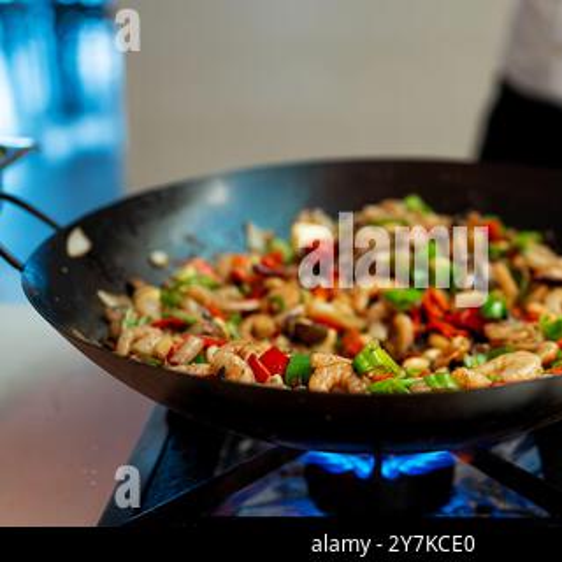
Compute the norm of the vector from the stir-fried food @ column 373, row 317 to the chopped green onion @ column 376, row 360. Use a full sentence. The estimated distance from the chopped green onion @ column 376, row 360 to the stir-fried food @ column 373, row 317 is 128 millimetres.
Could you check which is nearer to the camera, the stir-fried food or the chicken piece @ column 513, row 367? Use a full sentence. Of the chicken piece @ column 513, row 367 and the stir-fried food, the one nearer the lens is the chicken piece.
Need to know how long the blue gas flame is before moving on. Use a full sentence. The real-world length of the blue gas flame comes to approximately 76 millimetres.
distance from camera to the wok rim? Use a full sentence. The wok rim appears at a camera distance of 941 millimetres.
